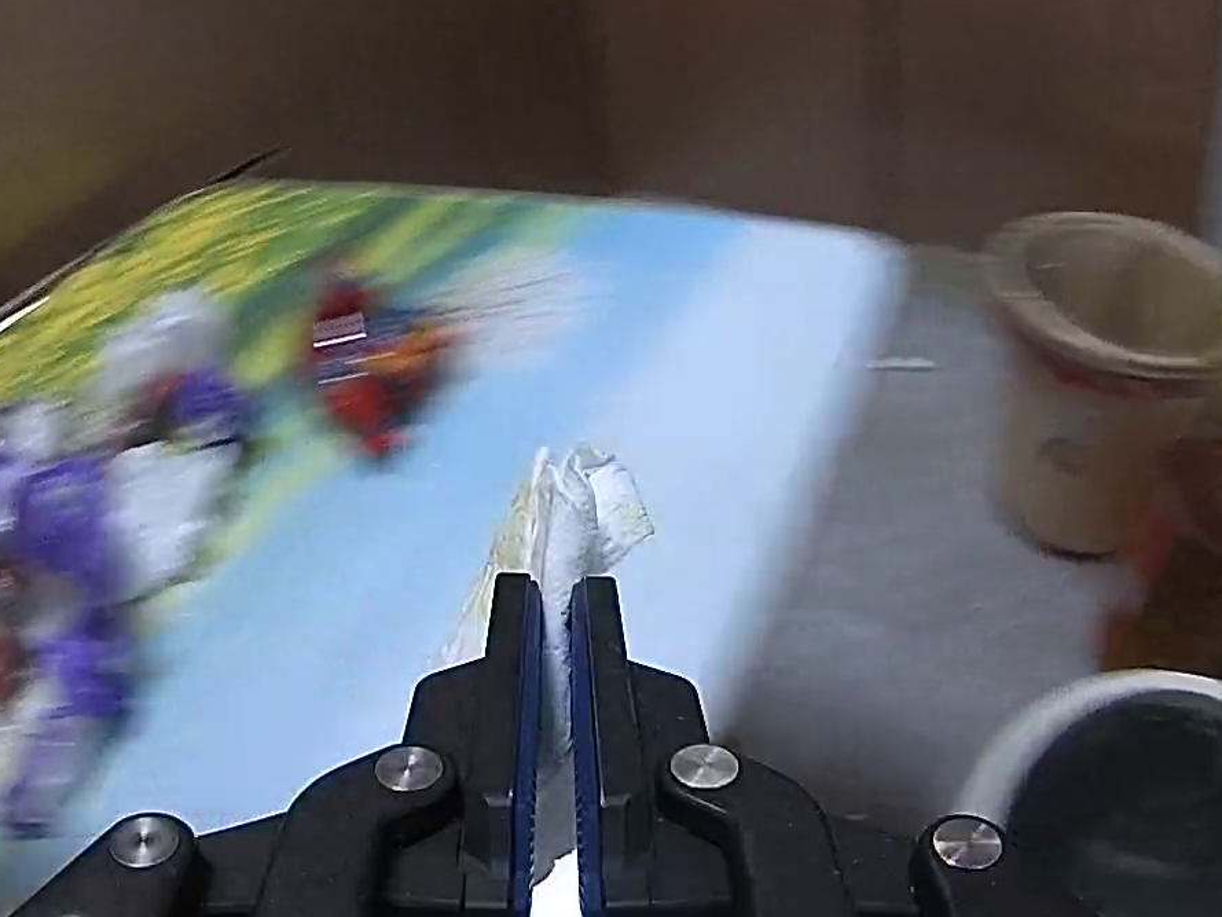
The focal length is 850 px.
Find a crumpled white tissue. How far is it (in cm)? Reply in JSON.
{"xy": [580, 513], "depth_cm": 13.2}
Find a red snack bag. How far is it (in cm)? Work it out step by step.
Position in the image: (375, 367)
Edges: (340, 431), (394, 305)
Span in the image = √((394 − 340)² + (431 − 305)²) = 137 px
Physical span ≈ 6.3 cm
Distance = focal length × physical span / span in the image = 850 × 6.3 / 137 = 39.1 cm
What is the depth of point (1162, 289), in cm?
73.0
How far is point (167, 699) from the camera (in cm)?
27.3
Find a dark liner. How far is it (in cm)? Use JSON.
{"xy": [1167, 836], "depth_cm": 39.2}
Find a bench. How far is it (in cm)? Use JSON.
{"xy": [670, 409], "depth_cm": 35.7}
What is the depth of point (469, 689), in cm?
9.9
